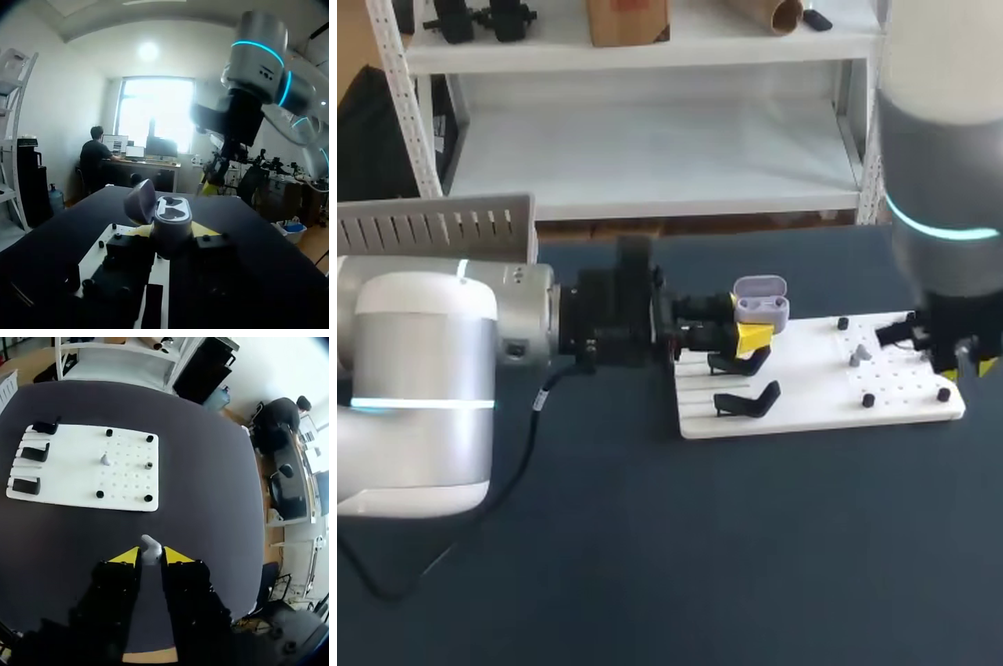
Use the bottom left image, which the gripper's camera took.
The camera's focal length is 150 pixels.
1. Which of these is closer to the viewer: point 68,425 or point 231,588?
point 68,425
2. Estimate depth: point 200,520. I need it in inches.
11.4
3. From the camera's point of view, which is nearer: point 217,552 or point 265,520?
point 217,552
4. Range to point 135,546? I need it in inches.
9.1
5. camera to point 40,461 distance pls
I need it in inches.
7.0
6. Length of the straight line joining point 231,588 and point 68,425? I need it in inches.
20.9
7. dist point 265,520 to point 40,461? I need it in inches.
83.5
